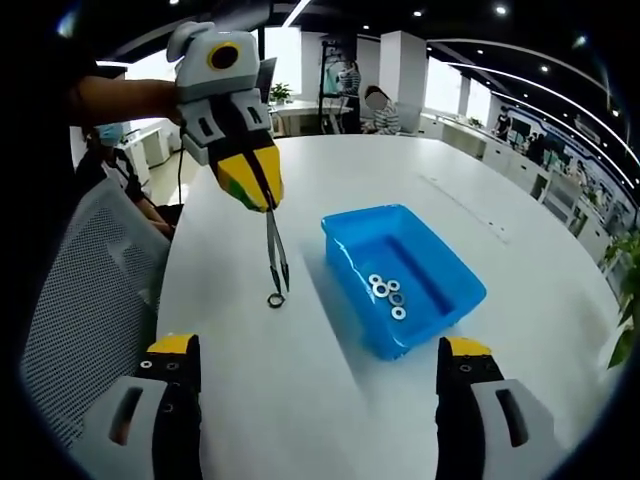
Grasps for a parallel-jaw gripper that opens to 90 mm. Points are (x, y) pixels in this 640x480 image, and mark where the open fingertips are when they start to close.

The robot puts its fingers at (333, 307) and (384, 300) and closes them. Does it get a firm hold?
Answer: Yes

